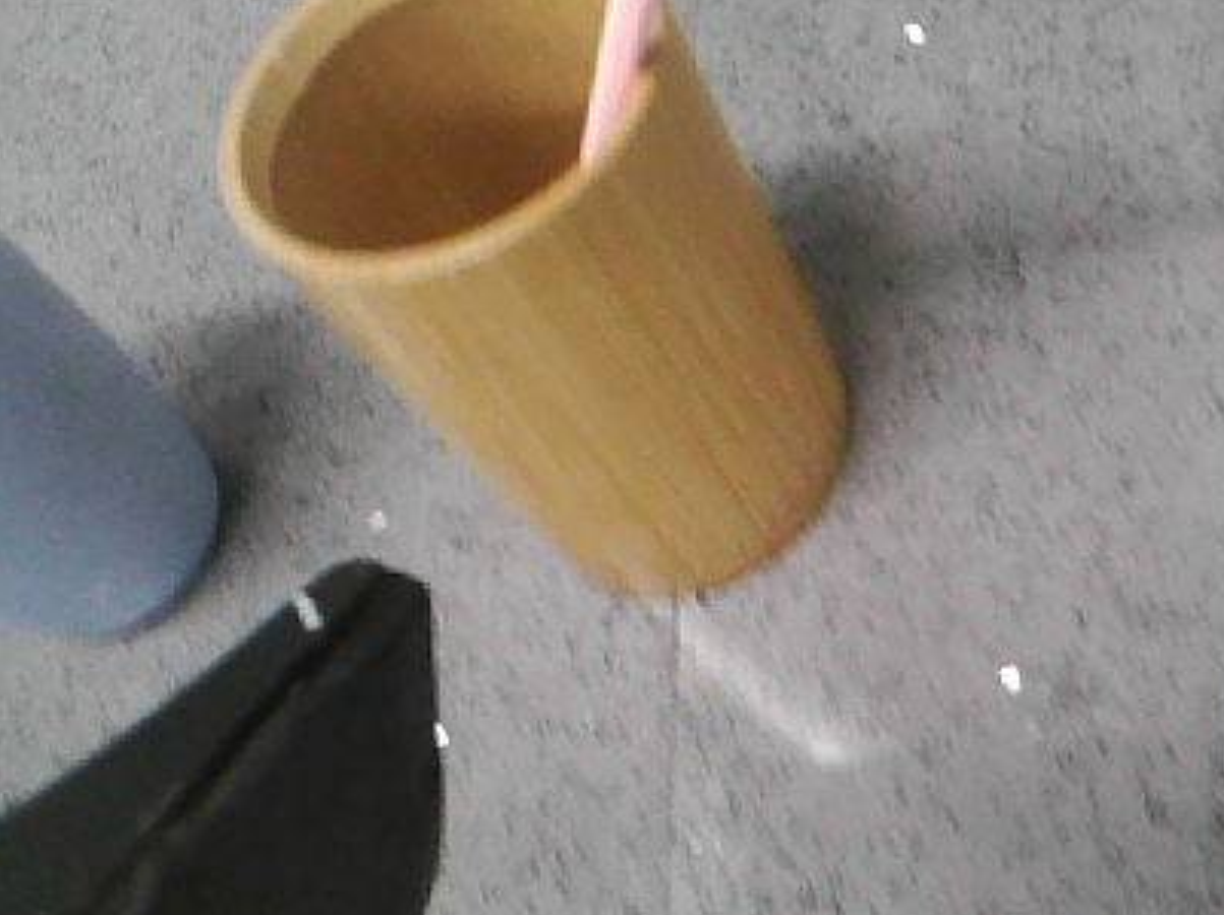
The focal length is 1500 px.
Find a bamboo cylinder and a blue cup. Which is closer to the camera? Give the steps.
Bamboo cylinder: pixel (599, 324), depth ~ 25.8 cm
Blue cup: pixel (32, 486), depth ~ 31.9 cm
Comparison: 25.8 < 31.9
Closer to the camera: bamboo cylinder
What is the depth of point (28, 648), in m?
0.382
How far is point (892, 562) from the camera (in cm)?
32.9
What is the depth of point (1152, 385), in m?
0.336
